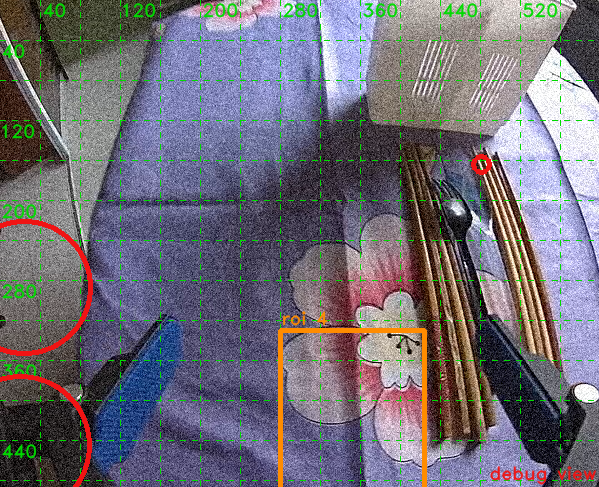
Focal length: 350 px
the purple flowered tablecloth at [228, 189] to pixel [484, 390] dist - 22.9 cm.
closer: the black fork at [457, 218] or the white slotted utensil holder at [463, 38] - The white slotted utensil holder.
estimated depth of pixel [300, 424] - 18.9 cm.
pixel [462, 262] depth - 23.3 cm.
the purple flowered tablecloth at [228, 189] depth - 25.9 cm.
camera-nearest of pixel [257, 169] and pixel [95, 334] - Pixel [95, 334].
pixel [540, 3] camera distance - 15.5 cm.
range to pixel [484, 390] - 19.2 cm.
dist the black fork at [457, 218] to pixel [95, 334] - 27.5 cm.
